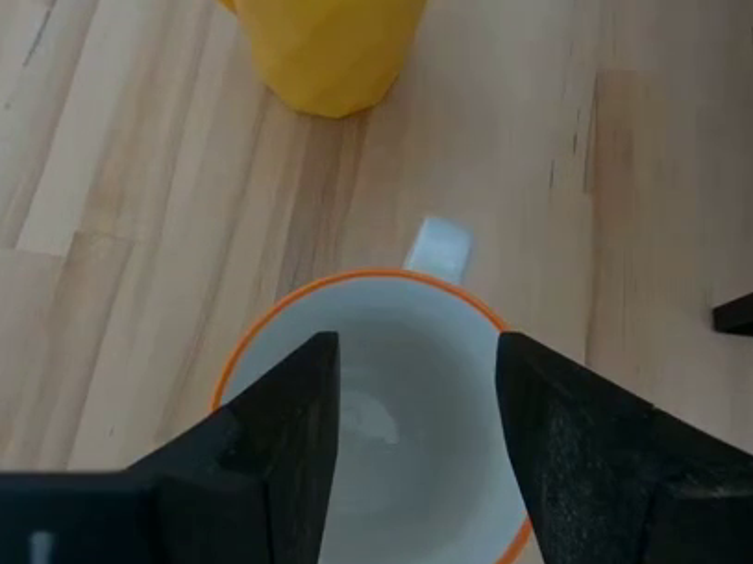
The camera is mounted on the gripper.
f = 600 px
- After swapping the positions of the yellow-patterned mug at (306, 8) and the orange-rimmed mug at (426, 524) in an editor, which side of the yellow-patterned mug at (306, 8) is the orange-rimmed mug at (426, 524) on, left or right?
[a] left [b] right
- [a] left
- In the image, which direction should the orange-rimmed mug at (426, 524) be nudged to increase its distance from the yellow-patterned mug at (306, 8), right or left?
[a] left [b] right
- [b] right
- A horizontal line sweeps down the photo from the top edge. Which of the orange lip at (417, 276) or the yellow-patterned mug at (306, 8) does it touch first?
[a] the yellow-patterned mug [b] the orange lip
- [a] the yellow-patterned mug
